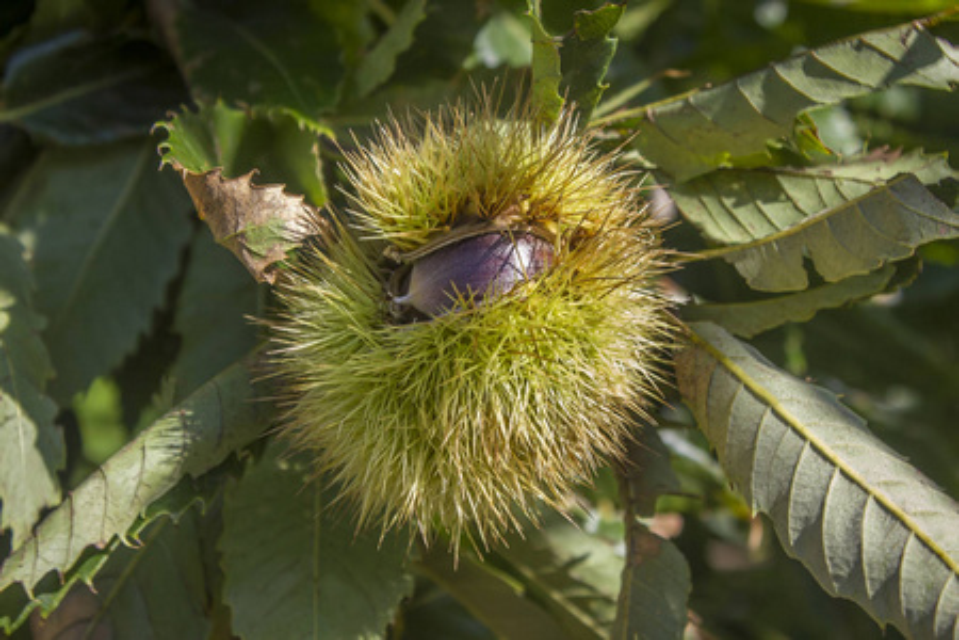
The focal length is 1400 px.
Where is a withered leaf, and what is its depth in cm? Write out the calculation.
Location: (250, 218)
Edge pixels: (175, 167), (295, 246)
Apparent size = √((295 - 175)² + (246 - 167)²) = 144 px
True size ≈ 2.4 cm
Depth = focal length × true size / apparent size = 1400 × 2.4 / 144 = 23.3 cm
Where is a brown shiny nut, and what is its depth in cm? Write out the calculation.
Location: (469, 272)
Edge pixels: (393, 299), (550, 244)
Apparent size = √((550 - 393)² + (299 - 244)²) = 166 px
True size ≈ 2.8 cm
Depth = focal length × true size / apparent size = 1400 × 2.8 / 166 = 23.6 cm
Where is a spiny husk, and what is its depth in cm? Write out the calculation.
Location: (474, 359)
Edge pixels: (380, 521), (572, 124)
Apparent size = √((572 - 380)² + (521 - 124)²) = 441 px
True size ≈ 7.4 cm
Depth = focal length × true size / apparent size = 1400 × 7.4 / 441 = 23.5 cm
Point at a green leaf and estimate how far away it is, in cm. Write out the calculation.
Location: (791, 304)
Edge pixels: (685, 318), (889, 282)
Apparent size = √((889 - 685)² + (318 - 282)²) = 207 px
True size ≈ 4.0 cm
Depth = focal length × true size / apparent size = 1400 × 4.0 / 207 = 27.1 cm
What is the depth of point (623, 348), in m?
0.23
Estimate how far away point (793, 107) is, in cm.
24.9
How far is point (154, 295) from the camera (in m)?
0.30
